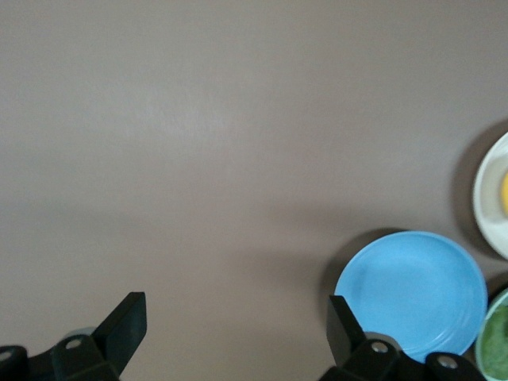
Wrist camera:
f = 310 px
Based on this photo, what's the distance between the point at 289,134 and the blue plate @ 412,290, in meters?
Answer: 0.270 m
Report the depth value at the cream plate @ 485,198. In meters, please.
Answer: 0.395 m
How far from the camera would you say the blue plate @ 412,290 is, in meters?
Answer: 0.417 m
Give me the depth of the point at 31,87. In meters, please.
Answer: 0.409 m
